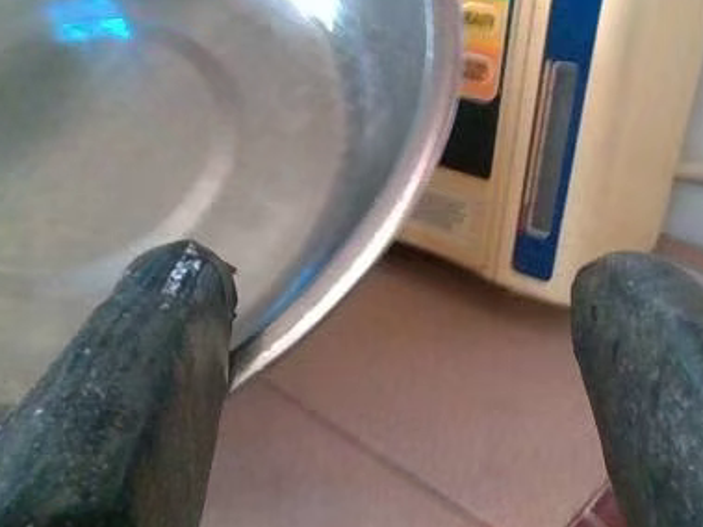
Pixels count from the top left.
estimated depth of the bowl at 101,130 - 17.6 centimetres
estimated depth of the surface at 614,143 - 28.4 centimetres
estimated depth of the surface at 375,416 - 27.3 centimetres
estimated depth of the surface at 657,321 - 7.6 centimetres
estimated depth of the surface at 353,154 - 14.9 centimetres
estimated depth of the surface at 67,127 - 18.0 centimetres
the surface at 110,307 camera range - 7.9 centimetres
the surface at 616,281 camera range - 8.8 centimetres
